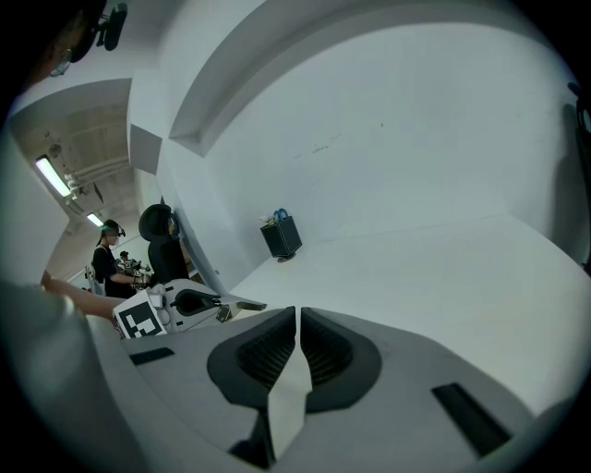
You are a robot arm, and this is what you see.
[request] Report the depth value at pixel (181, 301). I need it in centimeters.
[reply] 22.0
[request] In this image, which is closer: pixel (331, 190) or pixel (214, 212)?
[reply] pixel (331, 190)
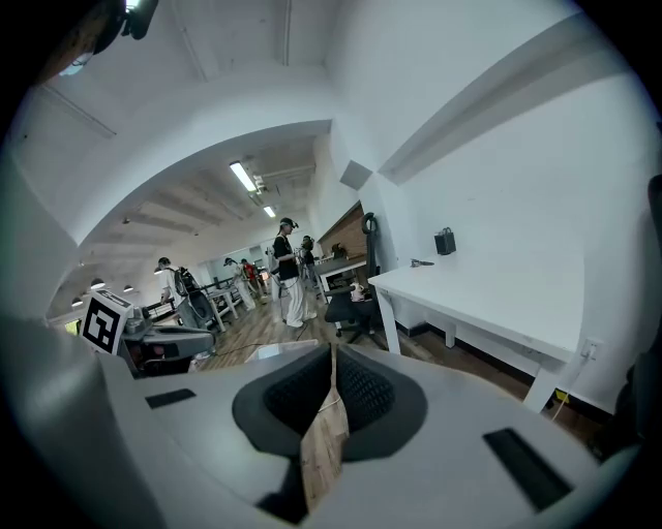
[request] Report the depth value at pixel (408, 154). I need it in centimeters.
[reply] 94.7
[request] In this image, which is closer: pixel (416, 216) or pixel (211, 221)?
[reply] pixel (416, 216)
